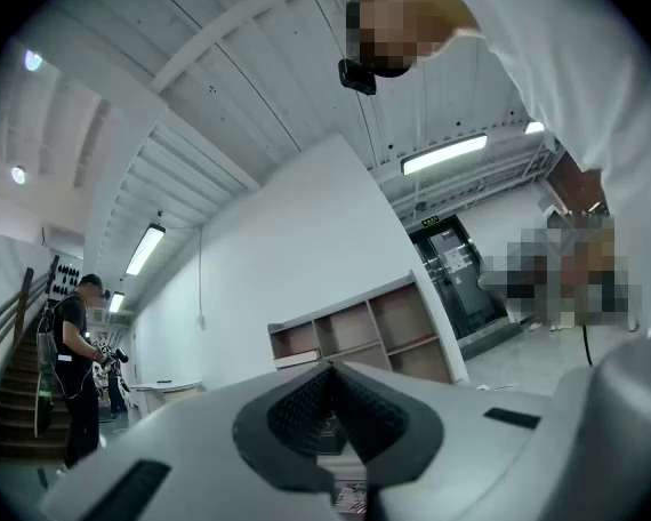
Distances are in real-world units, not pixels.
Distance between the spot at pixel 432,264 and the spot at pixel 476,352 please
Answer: Straight line: 1.77m.
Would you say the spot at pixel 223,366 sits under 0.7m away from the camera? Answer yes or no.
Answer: No
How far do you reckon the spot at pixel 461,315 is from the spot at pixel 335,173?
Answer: Roughly 3.05m in a straight line.
